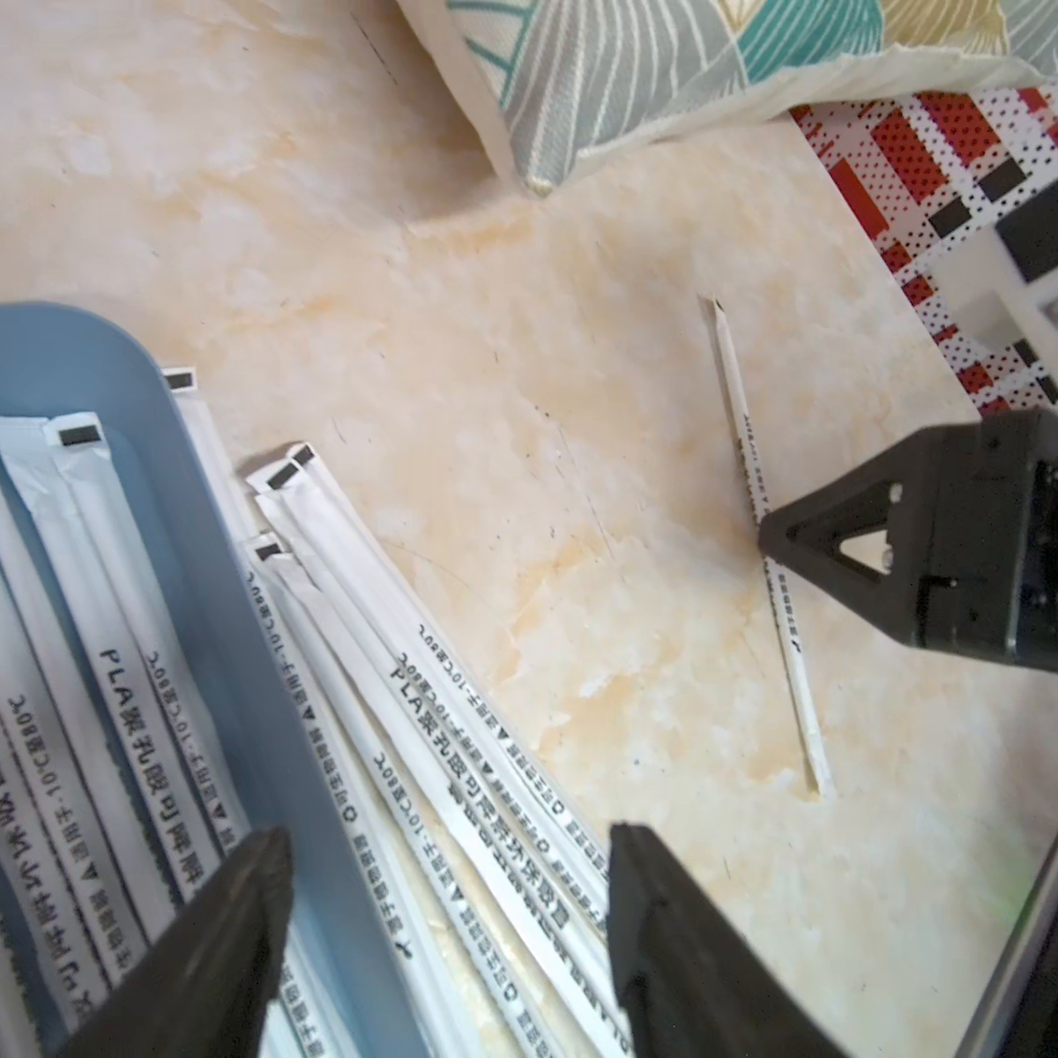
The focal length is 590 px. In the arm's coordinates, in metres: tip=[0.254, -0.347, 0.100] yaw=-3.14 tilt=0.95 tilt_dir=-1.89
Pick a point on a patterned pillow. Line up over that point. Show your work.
Patterned pillow: at (574, 78)
Where the gripper would land: (350, 840)
Gap right in the image ≈ 0.033 m
Gap up in the image ≈ 0.181 m
Image right, in the arm's axes = (cos(yaw), sin(yaw)) = (cos(-3.14), sin(-3.14)) = (-1.000, -0.002)
Image up, in the arm's axes = (-sin(yaw), cos(yaw)) = (0.002, -1.000)
Move = gap right × image right + gap up × image up = 0.033 × (-1.000, -0.002) + 0.181 × (0.002, -1.000) = (-0.033, -0.181) m
Goal = tip + move = (0.254, -0.347) + (-0.033, -0.181) = (0.221, -0.528) m
Length of the move = √((-0.033)² + (-0.181)²) = 0.184 m
Lined up before moving (within 0.02 m)? 0.184 ≥ 0.02, so no
